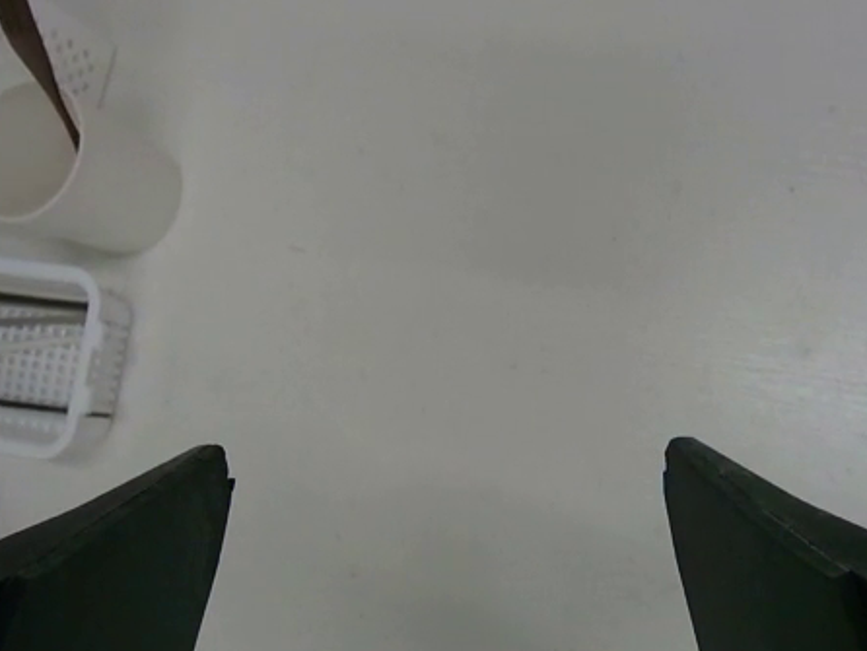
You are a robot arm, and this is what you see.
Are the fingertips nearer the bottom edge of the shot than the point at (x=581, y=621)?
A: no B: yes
A
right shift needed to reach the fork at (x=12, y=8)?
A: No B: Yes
A
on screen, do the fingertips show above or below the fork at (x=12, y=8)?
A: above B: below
B
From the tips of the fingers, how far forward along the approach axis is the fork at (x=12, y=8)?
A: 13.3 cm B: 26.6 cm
B
